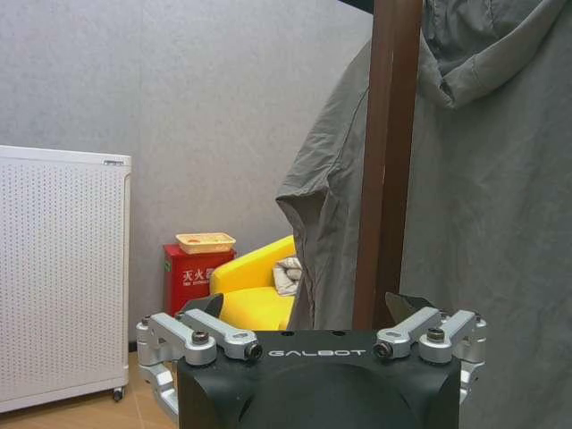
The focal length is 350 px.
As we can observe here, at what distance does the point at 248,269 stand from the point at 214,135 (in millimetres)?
770

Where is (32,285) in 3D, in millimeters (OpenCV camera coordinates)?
(-906, 237, 1244)

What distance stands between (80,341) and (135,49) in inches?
53.03

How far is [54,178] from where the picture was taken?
1.23 metres

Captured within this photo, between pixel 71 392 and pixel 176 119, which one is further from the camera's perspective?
pixel 176 119

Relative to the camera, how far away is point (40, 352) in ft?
4.24

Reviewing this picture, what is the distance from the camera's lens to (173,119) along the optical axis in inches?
72.62

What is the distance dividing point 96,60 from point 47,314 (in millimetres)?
1135

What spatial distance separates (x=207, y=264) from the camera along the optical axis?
73.51 inches

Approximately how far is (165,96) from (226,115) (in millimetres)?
341

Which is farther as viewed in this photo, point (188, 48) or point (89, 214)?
point (188, 48)

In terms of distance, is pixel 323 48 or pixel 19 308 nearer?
pixel 19 308

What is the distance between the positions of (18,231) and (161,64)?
1.05 metres

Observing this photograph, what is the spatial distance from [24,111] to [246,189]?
1114mm

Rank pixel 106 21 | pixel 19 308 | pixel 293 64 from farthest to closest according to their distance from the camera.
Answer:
pixel 293 64, pixel 106 21, pixel 19 308

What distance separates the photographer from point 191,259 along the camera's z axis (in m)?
1.81

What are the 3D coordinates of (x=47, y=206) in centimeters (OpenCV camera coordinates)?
(-84.5, -4.3, 123.4)

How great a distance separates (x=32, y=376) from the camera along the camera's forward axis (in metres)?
1.29

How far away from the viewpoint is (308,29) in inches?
85.87

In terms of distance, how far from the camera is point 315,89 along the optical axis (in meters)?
2.26

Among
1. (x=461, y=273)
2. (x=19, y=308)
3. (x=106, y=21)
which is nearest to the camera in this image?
(x=461, y=273)

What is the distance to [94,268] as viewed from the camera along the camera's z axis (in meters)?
1.35

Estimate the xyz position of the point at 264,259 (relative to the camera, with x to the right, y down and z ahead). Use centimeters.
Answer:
(-12.8, 22.5, 196.0)
